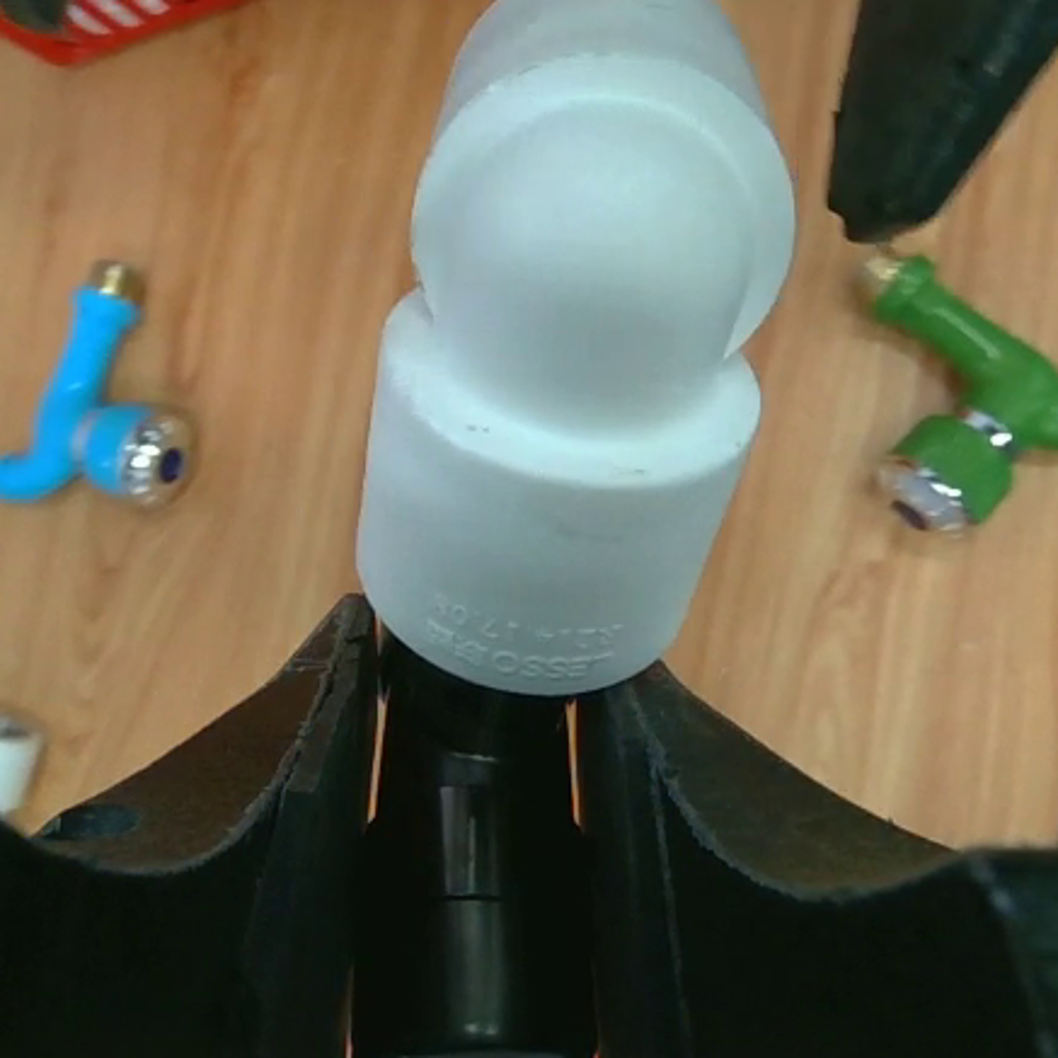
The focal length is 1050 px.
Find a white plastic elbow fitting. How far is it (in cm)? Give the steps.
Pixel: (565, 410)
Edges: (416, 289), (748, 368)
Size in the image = √((748 - 416)² + (368 - 289)²) = 341 px
Physical size ≈ 3.0 cm
Depth = focal length · physical size / size in the image = 1050 · 3.0 / 341 = 9.2 cm
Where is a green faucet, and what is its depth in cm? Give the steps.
Pixel: (943, 475)
Edges: (910, 524), (1016, 336)
Size in the image = √((1016 - 910)² + (524 - 336)²) = 216 px
Physical size ≈ 7.3 cm
Depth = focal length · physical size / size in the image = 1050 · 7.3 / 216 = 35.5 cm
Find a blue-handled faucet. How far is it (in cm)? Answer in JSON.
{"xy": [117, 441], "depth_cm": 40.3}
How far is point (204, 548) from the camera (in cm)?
43.0
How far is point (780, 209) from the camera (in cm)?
8.8
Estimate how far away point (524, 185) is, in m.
0.082
